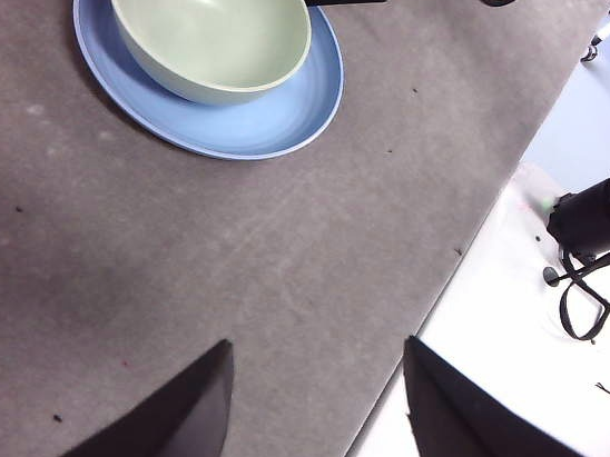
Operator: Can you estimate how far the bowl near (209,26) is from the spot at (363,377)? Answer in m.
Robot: roughly 0.297m
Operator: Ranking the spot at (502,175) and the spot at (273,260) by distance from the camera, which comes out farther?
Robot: the spot at (502,175)
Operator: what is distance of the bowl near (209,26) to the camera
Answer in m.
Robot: roughly 0.409m
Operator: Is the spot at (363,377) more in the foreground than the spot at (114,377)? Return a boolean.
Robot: false
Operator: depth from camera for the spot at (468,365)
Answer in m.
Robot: roughly 0.399m
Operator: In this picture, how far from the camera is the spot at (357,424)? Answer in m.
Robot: roughly 0.347m
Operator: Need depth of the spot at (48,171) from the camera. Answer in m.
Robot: roughly 0.321m
